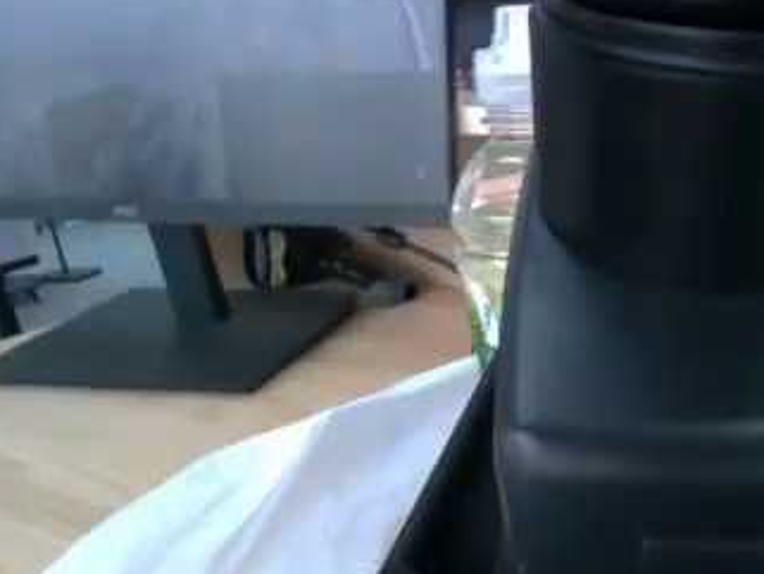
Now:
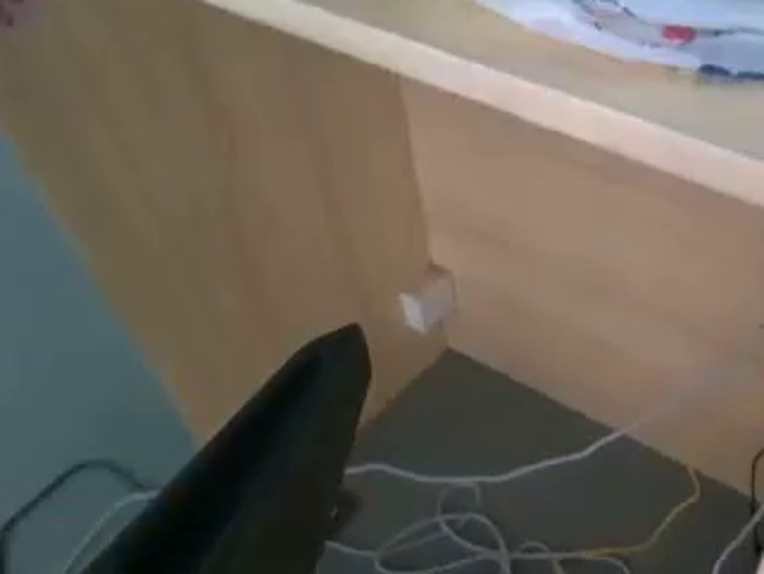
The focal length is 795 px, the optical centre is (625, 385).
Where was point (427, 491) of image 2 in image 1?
out of view
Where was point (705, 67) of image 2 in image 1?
out of view
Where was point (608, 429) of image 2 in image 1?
out of view
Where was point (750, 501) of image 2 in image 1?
out of view
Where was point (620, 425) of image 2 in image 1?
out of view
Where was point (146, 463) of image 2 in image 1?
out of view
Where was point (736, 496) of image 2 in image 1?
out of view
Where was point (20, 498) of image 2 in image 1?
out of view
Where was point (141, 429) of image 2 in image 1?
out of view
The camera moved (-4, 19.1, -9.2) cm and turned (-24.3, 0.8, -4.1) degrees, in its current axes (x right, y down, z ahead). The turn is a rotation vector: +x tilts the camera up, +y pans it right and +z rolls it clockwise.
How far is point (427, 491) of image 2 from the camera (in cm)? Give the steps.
Match in image 1: out of view, so can't triangulate
Depth ≈ 130.0 cm
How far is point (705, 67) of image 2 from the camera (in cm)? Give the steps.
Match in image 1: out of view, so can't triangulate
Depth ≈ 32.1 cm
